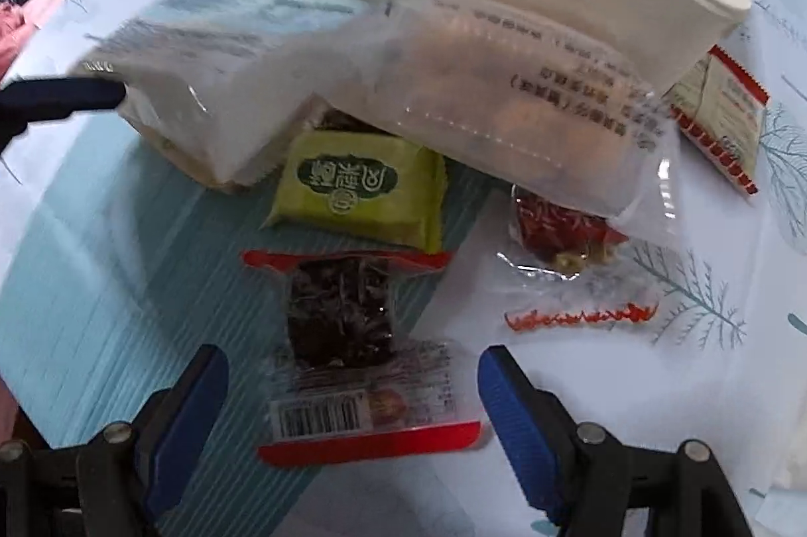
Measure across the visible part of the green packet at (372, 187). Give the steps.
True size ≈ 6.3 cm
Endpoints: (282, 171), (443, 201)
Size in the image = sqrt((443 - 282)^2 + (201 - 171)^2) = 164 px
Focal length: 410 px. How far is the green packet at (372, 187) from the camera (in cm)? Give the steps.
Depth = focal length * true size / size in the image = 410 * 6.3 / 164 = 15.8 cm
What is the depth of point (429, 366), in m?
0.15
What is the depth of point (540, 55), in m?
0.09
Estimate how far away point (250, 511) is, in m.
0.14
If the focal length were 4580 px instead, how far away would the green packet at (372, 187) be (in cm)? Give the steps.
Depth = focal length * true size / size in the image = 4580 * 6.3 / 164 = 175.9 cm
